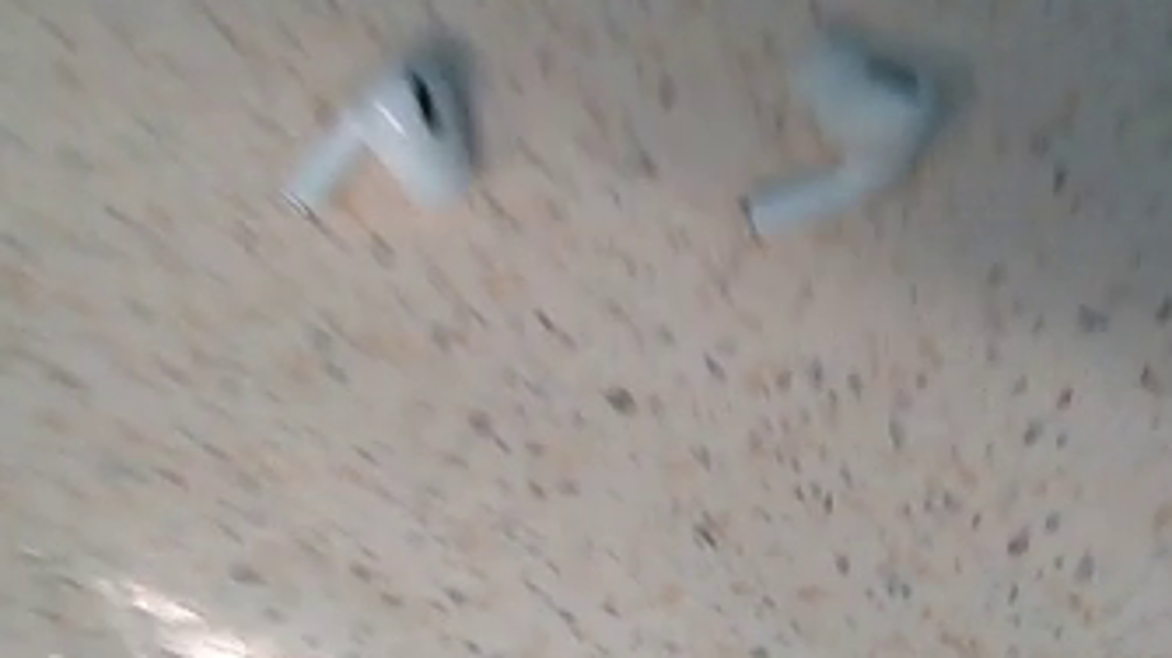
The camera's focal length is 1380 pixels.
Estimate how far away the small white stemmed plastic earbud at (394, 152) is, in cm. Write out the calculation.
Actual size ≈ 2.0 cm
Edges: (352, 107), (442, 205)
Size in pixels = √((442 − 352)² + (205 − 107)²) = 133 px
Distance = focal length × actual size / size in pixels = 1380 × 2.0 / 133 = 20.8 cm
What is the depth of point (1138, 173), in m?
0.197
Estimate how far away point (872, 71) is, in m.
0.196
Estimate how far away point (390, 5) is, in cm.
22.3
